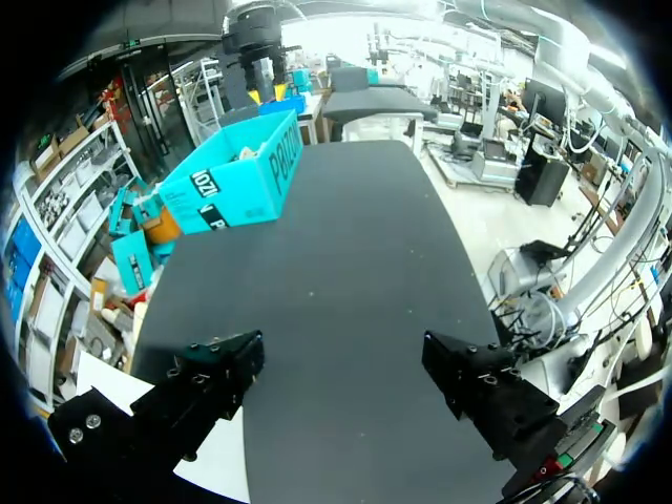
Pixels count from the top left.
[request] From the camera's viewpoint, is the spot at pixel (275,236) closer in than the shoebox @ (232,177)?
A. No B. Yes
[reply] A
[request] What is the depth value of the spot at pixel (369,375)?
A. 26 cm B. 14 cm
[reply] A
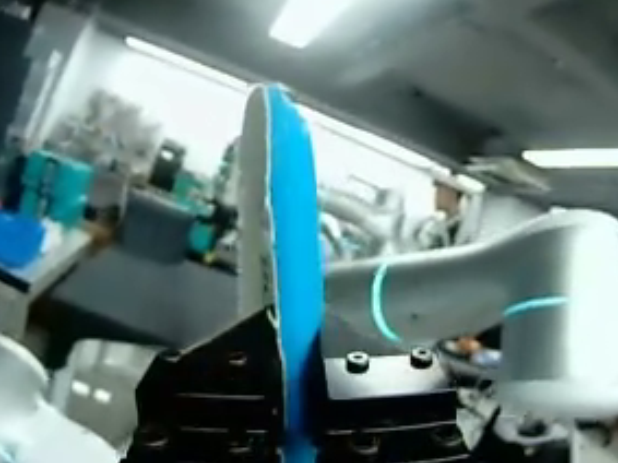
[request] From the camera's viewpoint, is the spot at pixel (105,9) closer in than the spot at pixel (581,68)?
A. No B. Yes
[reply] A
[request] What is the depth value of the spot at pixel (204,66)?
A. 484 cm B. 1024 cm C. 229 cm
[reply] A
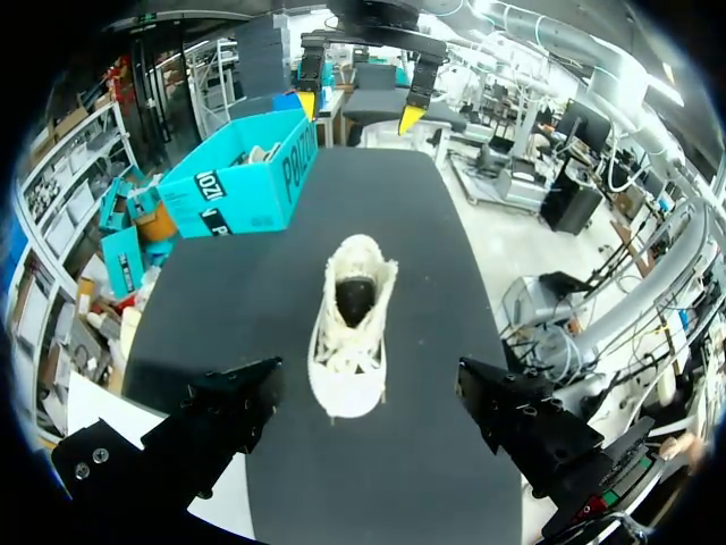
[request] From the camera's viewpoint, is the shoe @ (353,319) closer in than the spot at pixel (491,198)?
A. No B. Yes
[reply] B
[request] What is the depth value of the spot at pixel (329,345)?
A. 26 cm B. 11 cm C. 17 cm D. 8 cm
[reply] A
